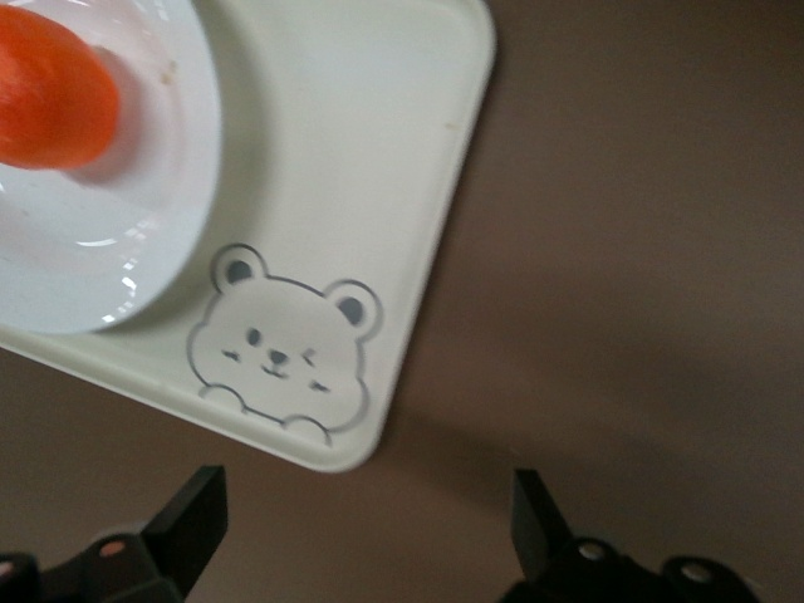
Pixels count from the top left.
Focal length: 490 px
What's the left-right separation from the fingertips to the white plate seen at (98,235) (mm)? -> Close to 171 millimetres left.
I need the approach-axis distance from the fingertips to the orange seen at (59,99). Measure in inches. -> Approximately 3.4 inches.
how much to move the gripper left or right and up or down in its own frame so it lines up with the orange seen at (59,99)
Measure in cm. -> You'd move 15.5 centimetres left and 14.9 centimetres up.
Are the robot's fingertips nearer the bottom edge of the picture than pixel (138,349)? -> Yes.
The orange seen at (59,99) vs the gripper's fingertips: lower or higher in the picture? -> In the picture, the orange seen at (59,99) appears higher than the gripper's fingertips.
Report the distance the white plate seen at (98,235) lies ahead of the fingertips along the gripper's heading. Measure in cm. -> 13.7 centimetres forward.
